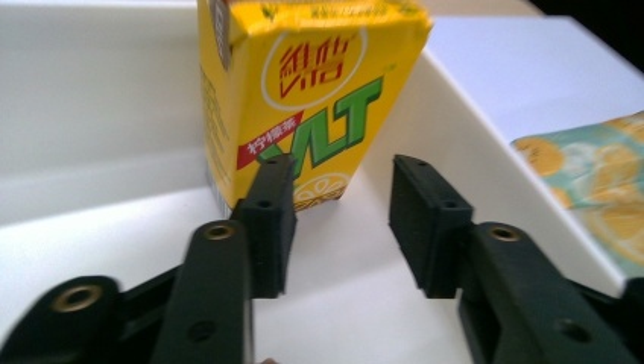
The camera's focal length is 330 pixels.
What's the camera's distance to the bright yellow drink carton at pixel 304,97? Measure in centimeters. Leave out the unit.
10.5
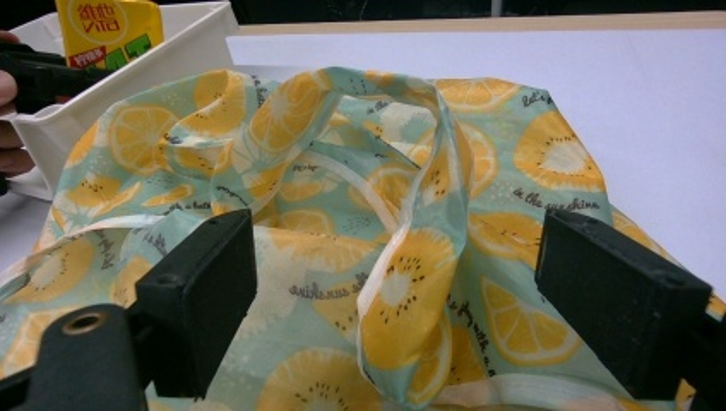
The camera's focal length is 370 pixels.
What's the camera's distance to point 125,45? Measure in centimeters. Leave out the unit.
28.8
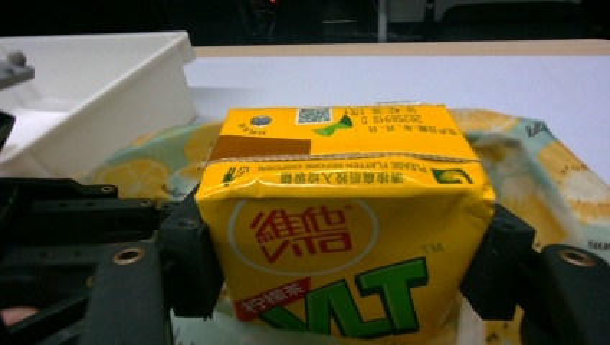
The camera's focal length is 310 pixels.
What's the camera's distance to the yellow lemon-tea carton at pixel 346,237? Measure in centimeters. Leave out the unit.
7.1
